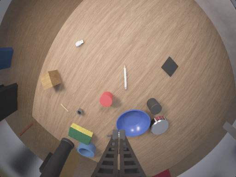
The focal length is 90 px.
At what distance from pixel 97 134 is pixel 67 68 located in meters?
0.323

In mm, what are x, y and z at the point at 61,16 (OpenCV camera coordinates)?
(-731, -926, 750)

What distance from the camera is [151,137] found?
0.387m

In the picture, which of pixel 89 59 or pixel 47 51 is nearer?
pixel 89 59

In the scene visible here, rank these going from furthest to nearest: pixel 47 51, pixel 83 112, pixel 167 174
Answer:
pixel 167 174, pixel 47 51, pixel 83 112

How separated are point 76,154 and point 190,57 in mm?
1500

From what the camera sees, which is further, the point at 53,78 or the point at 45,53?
the point at 45,53

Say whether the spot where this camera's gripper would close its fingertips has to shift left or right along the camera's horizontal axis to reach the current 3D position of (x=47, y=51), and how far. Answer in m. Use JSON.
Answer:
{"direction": "left", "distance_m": 0.936}

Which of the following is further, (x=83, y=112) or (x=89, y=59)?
(x=83, y=112)

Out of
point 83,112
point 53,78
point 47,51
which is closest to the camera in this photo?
point 53,78

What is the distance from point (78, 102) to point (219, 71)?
2.427 feet

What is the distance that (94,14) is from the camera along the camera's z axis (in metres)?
0.248

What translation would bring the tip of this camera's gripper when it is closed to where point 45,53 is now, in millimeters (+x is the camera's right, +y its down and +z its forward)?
(-966, -522, 783)

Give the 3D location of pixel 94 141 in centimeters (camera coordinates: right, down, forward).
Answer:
(-12.0, 27.5, 40.8)

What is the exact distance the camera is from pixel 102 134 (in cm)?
38.9

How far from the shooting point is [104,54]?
0.956ft

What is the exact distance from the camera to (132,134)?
34.1 cm

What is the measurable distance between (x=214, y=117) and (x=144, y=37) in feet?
2.290

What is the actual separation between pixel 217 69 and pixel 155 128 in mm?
465

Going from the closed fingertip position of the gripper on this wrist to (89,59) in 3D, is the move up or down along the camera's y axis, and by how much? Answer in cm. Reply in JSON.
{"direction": "up", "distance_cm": 15.7}

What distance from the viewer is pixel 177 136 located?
389 millimetres

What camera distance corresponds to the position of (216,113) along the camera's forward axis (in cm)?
34.6

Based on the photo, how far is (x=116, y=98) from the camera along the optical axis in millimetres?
333

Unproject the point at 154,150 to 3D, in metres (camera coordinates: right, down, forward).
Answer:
(0.213, 0.358, 0.419)

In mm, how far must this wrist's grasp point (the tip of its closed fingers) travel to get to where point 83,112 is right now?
285

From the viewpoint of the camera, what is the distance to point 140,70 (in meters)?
0.302

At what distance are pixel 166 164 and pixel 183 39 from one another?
85.2 centimetres
